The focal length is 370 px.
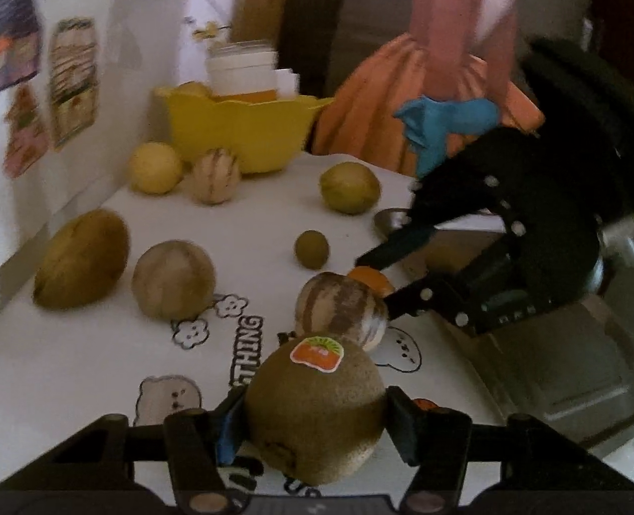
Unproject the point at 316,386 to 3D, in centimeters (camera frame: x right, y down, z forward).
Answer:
(0.0, 4.4, 12.2)

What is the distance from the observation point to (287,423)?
4.61 inches

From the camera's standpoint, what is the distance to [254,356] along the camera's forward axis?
19.3cm

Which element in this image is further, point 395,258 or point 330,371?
point 395,258

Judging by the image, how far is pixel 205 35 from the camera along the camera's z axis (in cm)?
39.9

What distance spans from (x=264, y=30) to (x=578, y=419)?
589 mm

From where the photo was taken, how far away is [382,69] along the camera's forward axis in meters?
0.712

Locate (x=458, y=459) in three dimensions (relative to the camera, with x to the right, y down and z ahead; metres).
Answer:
(0.033, 0.045, 0.070)

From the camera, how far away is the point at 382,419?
0.128 meters

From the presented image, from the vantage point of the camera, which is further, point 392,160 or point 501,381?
point 392,160

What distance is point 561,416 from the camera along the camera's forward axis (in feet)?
0.592

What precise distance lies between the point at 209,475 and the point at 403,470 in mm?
113

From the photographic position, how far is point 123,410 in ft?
0.474

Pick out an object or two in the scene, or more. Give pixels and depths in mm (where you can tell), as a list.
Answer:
- white printed tablecloth (65, 359): 159 mm
- orange (371, 279)
- yellow basket (239, 127): 374 mm
- small green fruit (312, 248): 276 mm
- brown kiwi (317, 409): 117 mm
- metal tray (563, 359): 231 mm

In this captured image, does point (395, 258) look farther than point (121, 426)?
Yes

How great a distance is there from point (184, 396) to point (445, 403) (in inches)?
5.44

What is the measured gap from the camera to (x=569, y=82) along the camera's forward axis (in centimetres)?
11.9

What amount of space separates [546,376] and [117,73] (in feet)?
1.484
